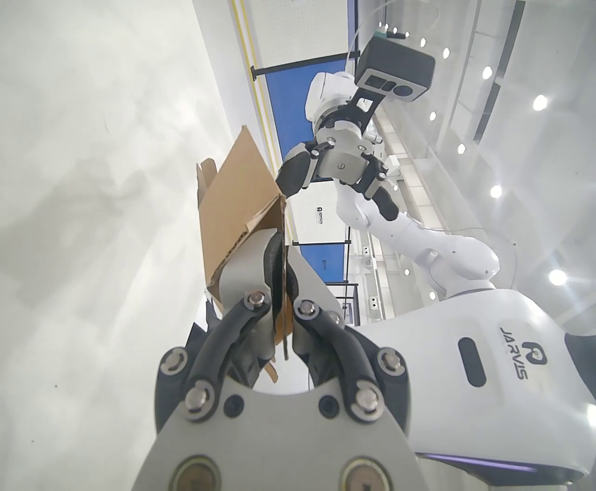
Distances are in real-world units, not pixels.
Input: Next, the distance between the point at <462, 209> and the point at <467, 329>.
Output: around 536 cm
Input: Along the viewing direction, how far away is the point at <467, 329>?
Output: around 33 cm
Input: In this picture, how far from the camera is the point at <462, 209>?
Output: around 441 cm
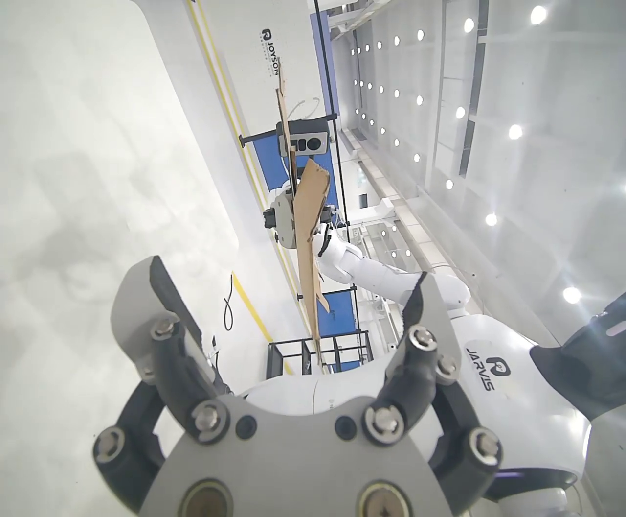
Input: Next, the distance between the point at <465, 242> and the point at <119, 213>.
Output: around 554 cm
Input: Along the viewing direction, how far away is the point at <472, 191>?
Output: around 412 cm
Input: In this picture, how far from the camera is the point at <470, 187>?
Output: around 412 cm
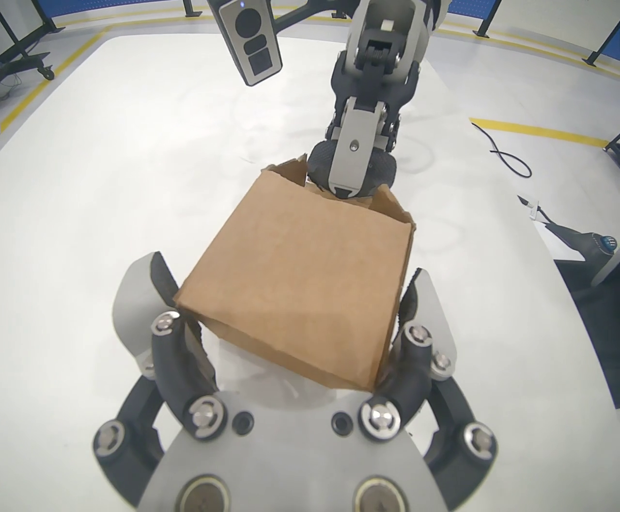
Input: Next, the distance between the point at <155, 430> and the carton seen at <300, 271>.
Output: around 8 cm
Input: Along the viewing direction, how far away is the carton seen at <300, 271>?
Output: around 10 cm
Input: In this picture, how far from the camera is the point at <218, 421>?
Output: around 6 cm
